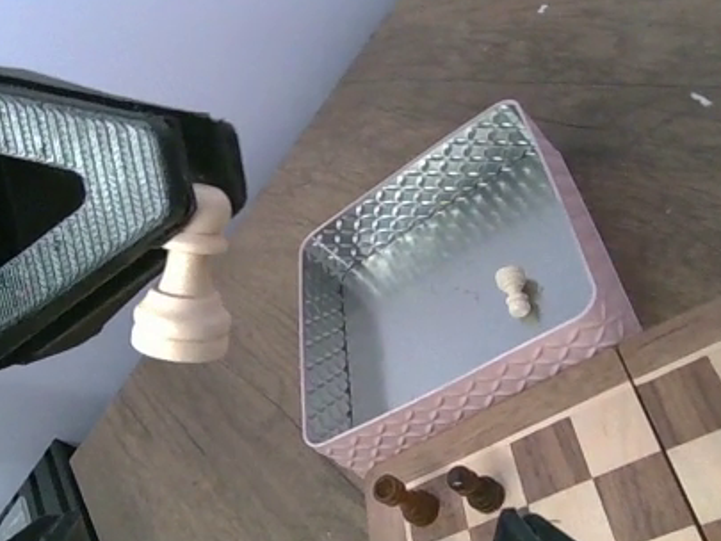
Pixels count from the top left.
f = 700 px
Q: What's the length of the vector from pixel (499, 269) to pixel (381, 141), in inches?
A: About 8.6 inches.
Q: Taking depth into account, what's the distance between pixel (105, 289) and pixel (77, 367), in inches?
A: About 24.8 inches.
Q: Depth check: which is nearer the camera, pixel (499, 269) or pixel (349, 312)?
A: Pixel (499, 269).
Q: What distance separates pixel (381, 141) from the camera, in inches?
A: About 23.2 inches.
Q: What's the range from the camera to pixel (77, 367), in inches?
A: About 27.5 inches.
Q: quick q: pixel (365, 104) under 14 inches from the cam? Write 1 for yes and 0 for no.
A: 0
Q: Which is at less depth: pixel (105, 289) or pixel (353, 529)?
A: Pixel (105, 289).
